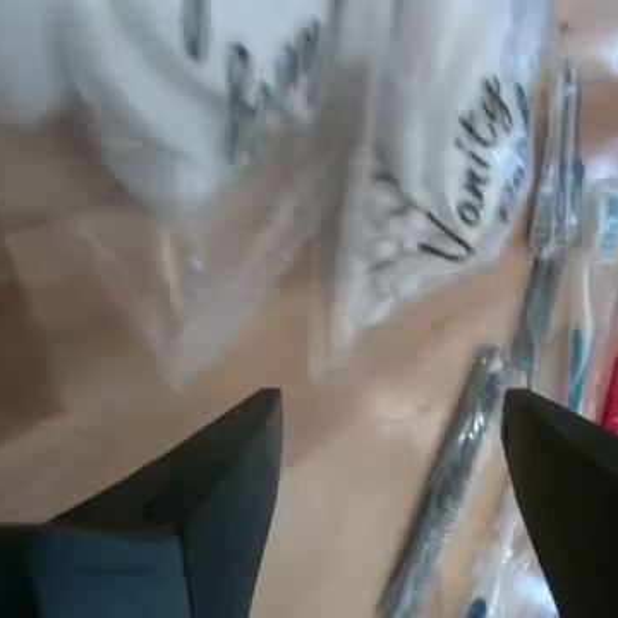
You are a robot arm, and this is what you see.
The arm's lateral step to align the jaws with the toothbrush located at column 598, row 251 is 11.7 centimeters right.
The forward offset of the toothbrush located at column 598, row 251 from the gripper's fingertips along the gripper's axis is 18.6 centimeters.
